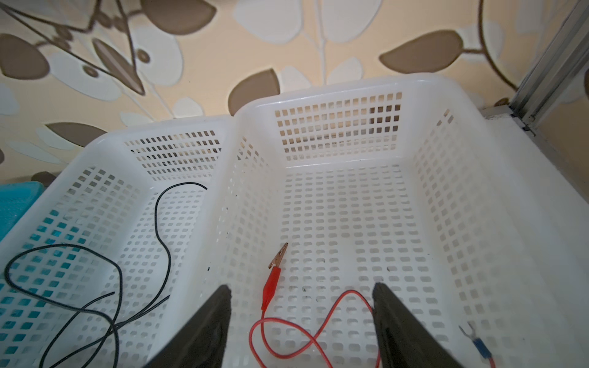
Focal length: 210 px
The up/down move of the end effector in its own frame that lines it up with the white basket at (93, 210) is 8.8 centimeters down.
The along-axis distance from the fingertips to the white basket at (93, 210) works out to 19.4 centimeters.
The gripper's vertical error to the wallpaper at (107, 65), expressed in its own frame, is 9.0 centimeters up.
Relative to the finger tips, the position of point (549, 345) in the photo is lower.
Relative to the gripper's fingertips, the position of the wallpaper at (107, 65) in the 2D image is higher.
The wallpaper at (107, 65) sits 39.0 centimeters from the gripper's fingertips.
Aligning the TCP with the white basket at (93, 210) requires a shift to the left.
